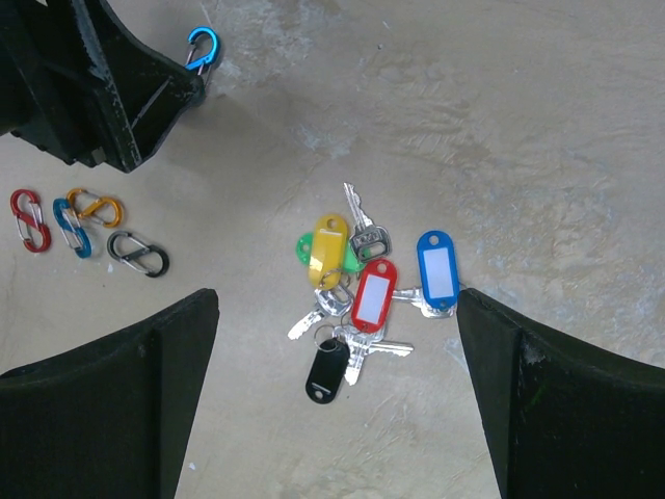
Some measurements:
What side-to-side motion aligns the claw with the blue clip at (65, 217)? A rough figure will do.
Left by 0.21 m.
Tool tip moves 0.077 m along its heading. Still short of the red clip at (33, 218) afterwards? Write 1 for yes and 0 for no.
1
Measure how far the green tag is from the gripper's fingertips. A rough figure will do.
0.12 m.
